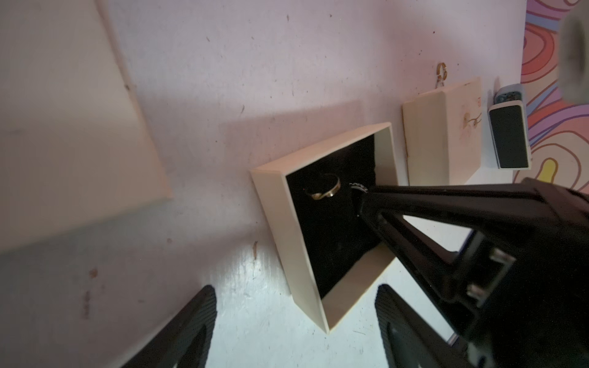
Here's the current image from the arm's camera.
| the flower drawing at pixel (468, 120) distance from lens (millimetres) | 190 |
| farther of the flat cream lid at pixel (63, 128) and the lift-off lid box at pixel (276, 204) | lift-off lid box |
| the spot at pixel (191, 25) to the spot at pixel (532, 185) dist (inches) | 7.1 |
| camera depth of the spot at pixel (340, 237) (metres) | 0.143 |
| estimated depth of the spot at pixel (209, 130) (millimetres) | 96 |
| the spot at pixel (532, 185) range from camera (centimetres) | 10.6 |
